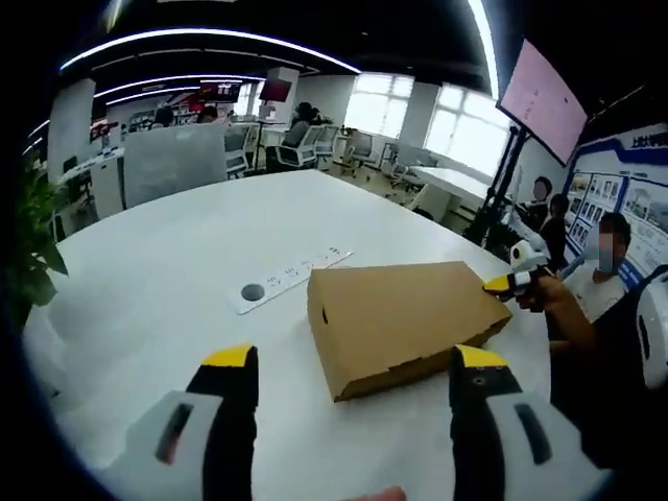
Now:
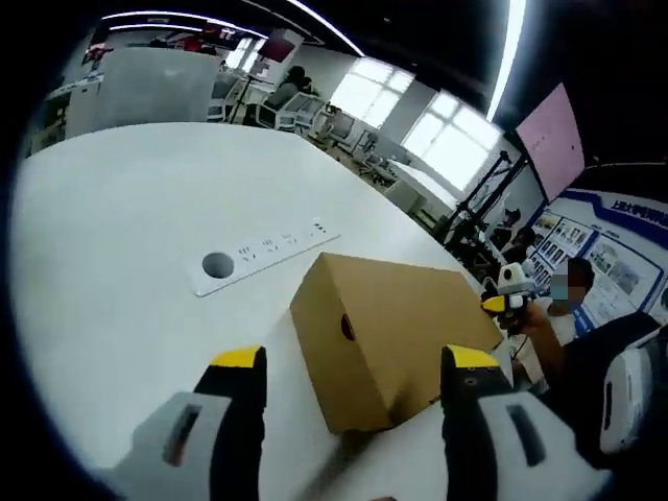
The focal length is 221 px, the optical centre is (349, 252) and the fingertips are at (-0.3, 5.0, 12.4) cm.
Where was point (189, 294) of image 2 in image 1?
[232, 315]
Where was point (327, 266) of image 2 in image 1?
[317, 281]
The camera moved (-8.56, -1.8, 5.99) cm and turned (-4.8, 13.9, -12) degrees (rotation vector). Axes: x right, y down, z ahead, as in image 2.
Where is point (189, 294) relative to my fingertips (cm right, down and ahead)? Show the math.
Same point in image 1: (232, 315)
Lens distortion: too large to triangulate
Depth by eye ≈ 17.5 cm
Right of the camera ≈ -16.0 cm
Down from the camera ≈ 4.2 cm
From the fingertips = (right, down, depth) - fingertips = (-16.0, 4.2, 17.5) - (-0.3, 5.0, 12.4) = (-15.7, -0.8, 5.1) cm
Between the fingers? no
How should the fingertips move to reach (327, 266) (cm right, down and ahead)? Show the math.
Same point in image 1: (317, 281)
Lens distortion: small
Without the rotation = (317, 281) rotated by (4.8, -13.9, 12) degrees = (256, 250)
Shift in x = 256 - 327 = -71 px
Pixels from centre = 256 - 349 = -93 px
Depth = (focal length * move right - pixels from centre * move ahead) / shift = (221 * (-8.56) - (-93) * 5.99) / (-71) = (-1891.76 - (-557.07)) / (-71) = -1334.69 / (-71) = 18.8 cm
Right of the camera = (x - centre x) * depth / focal length = (327 - 349) * 18.8 / 221 = -1.9 cm
Down from the camera = (y - centre y) * depth / focal length = (266 - 252) * 18.8 / 221 = 1.2 cm
From the fingertips = (right, down, depth) - fingertips = (-1.9, 1.2, 18.8) - (-0.3, 5.0, 12.4) = (-1.6, -3.8, 6.4) cm
Between the fingers? no
